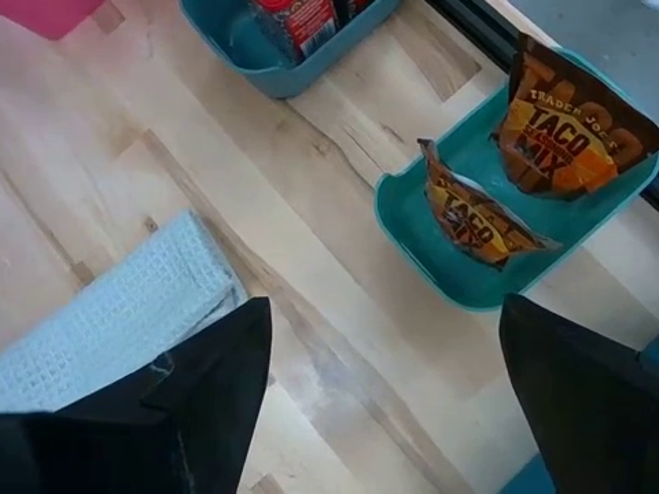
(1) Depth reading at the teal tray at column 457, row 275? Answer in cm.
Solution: Estimated at 30.6 cm.
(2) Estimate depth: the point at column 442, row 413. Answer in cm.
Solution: I'd estimate 29.6 cm.
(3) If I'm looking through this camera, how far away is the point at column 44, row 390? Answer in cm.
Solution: Roughly 32.4 cm from the viewpoint.
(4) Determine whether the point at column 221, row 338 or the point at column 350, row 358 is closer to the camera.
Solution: the point at column 221, row 338
